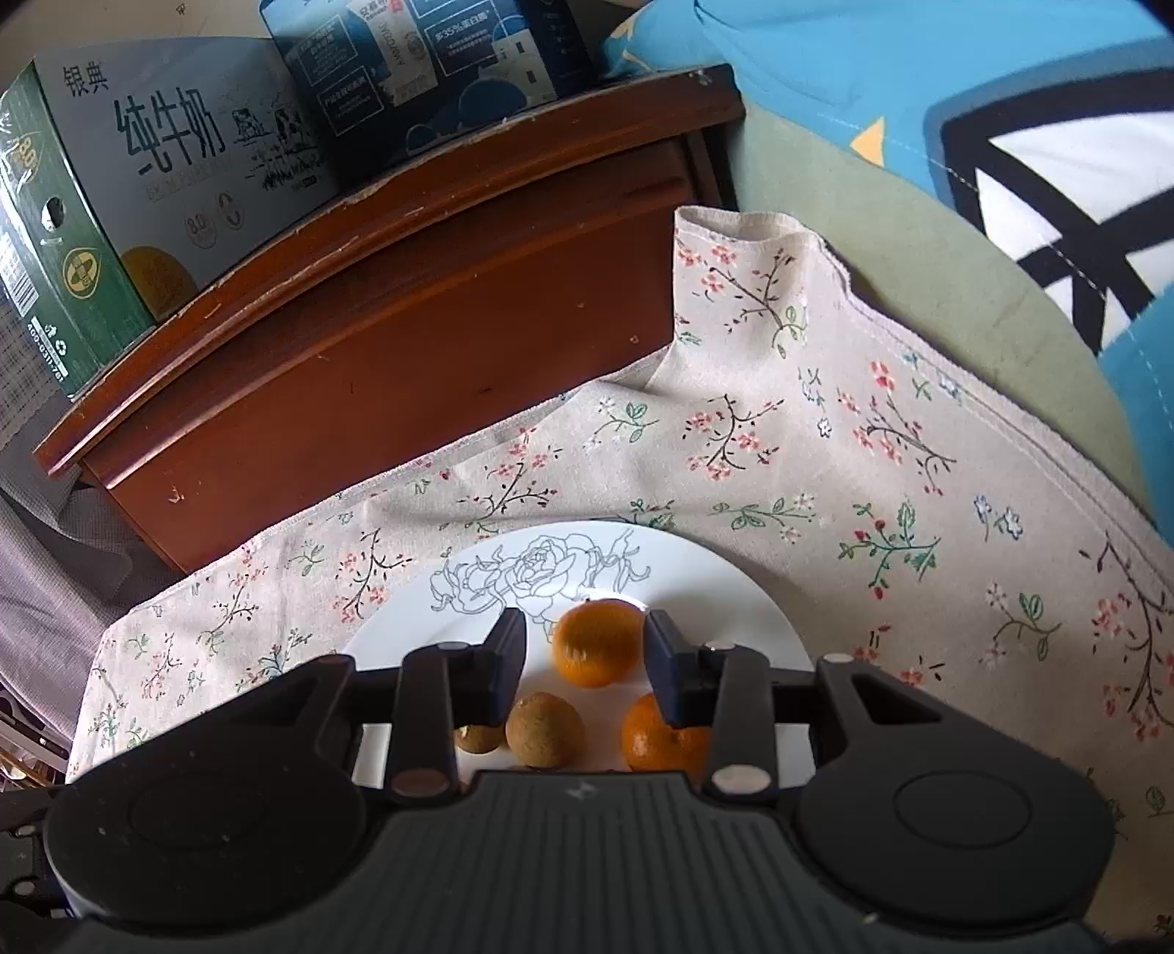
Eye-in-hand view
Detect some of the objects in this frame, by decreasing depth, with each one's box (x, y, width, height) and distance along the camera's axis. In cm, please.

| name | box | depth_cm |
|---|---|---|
| dark blue box | [260, 0, 335, 185] | 34.3 |
| brown wooden cabinet | [37, 68, 705, 504] | 25.5 |
| white plate | [344, 521, 470, 266] | 23.0 |
| floral tablecloth | [71, 208, 1103, 725] | 18.3 |
| brown round fruit | [454, 725, 50, 29] | 17.1 |
| brown round fruit | [506, 692, 80, 76] | 16.2 |

